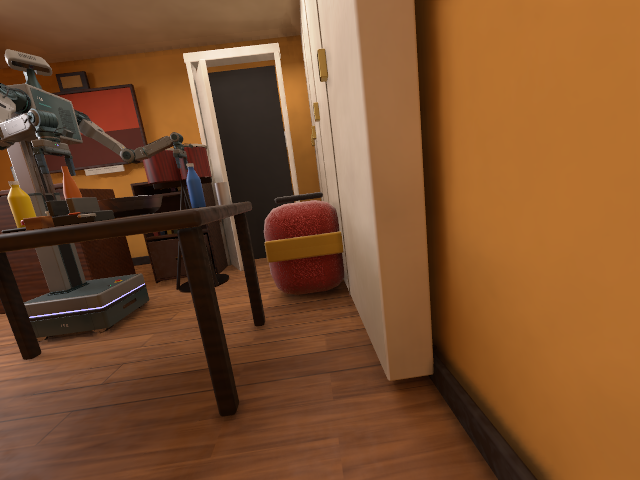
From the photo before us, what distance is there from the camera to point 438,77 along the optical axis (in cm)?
69.8

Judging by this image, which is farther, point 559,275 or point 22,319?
point 22,319

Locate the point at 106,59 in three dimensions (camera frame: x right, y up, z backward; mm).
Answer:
(-2693, 2277, -3250)

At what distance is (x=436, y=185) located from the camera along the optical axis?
78.6 centimetres

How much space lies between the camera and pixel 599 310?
372 mm

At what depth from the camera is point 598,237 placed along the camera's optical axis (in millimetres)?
361

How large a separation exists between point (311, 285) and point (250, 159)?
1.868 meters

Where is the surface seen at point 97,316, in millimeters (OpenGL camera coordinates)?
(-1388, -477, -1608)

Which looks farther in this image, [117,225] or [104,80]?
[104,80]

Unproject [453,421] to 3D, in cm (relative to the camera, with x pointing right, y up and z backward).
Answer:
(38.9, -52.9, -75.1)

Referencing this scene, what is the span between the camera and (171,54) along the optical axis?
3278mm

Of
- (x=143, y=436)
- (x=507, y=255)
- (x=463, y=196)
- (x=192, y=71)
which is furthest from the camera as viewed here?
(x=192, y=71)

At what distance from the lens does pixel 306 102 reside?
3463mm

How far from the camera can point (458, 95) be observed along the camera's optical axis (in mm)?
624

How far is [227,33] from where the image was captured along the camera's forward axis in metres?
3.101

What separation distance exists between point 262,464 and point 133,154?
6.703 feet

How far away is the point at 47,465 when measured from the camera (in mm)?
779

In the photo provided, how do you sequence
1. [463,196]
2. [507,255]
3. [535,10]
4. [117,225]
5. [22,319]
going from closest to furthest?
1. [535,10]
2. [507,255]
3. [463,196]
4. [117,225]
5. [22,319]

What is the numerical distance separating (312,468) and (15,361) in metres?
1.831

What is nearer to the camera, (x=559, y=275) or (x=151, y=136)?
(x=559, y=275)

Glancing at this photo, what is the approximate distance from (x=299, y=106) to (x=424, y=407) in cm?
358.1

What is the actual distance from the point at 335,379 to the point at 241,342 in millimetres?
574

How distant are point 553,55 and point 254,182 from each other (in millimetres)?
2840
